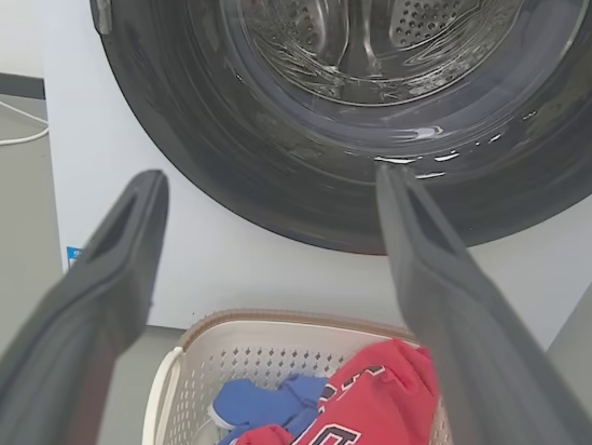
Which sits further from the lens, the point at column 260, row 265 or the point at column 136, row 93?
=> The point at column 260, row 265
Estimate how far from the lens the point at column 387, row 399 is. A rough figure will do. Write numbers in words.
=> Five hundred twenty-five millimetres
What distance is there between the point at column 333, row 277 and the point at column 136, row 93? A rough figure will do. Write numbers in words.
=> Three hundred seven millimetres
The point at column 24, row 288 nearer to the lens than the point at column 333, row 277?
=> No
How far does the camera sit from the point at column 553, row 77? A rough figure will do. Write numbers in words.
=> Four hundred forty-five millimetres
